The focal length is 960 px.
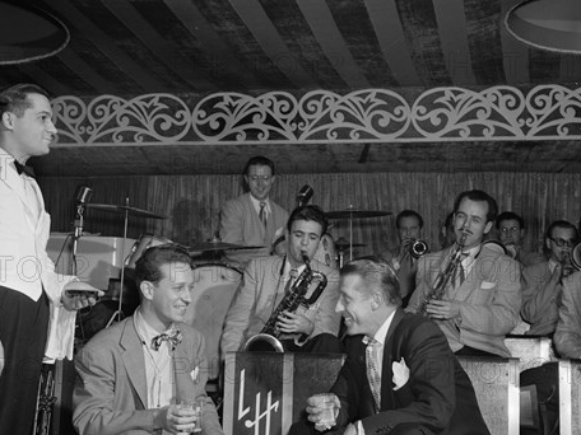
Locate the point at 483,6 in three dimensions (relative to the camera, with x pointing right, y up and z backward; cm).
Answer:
(119, 129, -591)

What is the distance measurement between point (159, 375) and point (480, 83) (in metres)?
4.47

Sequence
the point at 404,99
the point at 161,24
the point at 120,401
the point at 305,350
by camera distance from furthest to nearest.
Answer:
1. the point at 404,99
2. the point at 161,24
3. the point at 305,350
4. the point at 120,401

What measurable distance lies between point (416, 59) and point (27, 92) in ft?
13.5

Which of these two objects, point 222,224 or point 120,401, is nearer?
point 120,401

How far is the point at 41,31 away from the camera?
22.2ft

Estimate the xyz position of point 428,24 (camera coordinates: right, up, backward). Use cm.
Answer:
(90, 126, -627)

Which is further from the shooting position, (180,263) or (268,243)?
(268,243)

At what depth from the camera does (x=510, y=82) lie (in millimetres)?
7417

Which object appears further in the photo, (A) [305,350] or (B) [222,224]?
(B) [222,224]

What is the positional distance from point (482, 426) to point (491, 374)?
0.48 metres

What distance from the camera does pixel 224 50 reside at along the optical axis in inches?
273

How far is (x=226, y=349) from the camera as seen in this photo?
17.0 ft

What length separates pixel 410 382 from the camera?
11.8ft

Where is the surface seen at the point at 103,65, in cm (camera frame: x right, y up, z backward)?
(-141, 115, -729)

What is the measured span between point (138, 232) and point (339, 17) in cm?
433

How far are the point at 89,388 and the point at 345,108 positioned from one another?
447 centimetres

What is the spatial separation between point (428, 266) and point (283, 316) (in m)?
1.01

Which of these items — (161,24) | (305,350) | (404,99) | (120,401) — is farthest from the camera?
(404,99)

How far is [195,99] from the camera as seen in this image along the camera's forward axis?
795 cm

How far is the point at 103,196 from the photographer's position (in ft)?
31.7

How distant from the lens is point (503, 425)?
419 centimetres

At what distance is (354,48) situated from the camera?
6.78 meters
